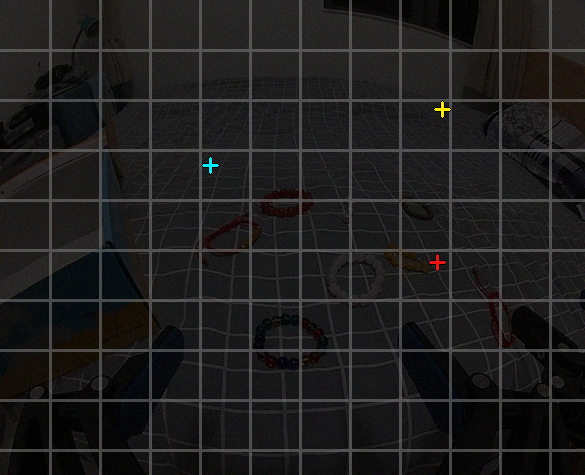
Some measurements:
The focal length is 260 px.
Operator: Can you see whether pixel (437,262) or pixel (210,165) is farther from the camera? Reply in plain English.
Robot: The farther one is pixel (210,165).
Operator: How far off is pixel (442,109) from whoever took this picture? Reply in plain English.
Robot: 95.8 cm from the camera.
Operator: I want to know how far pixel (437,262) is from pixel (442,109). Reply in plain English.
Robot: roughly 103.0 cm
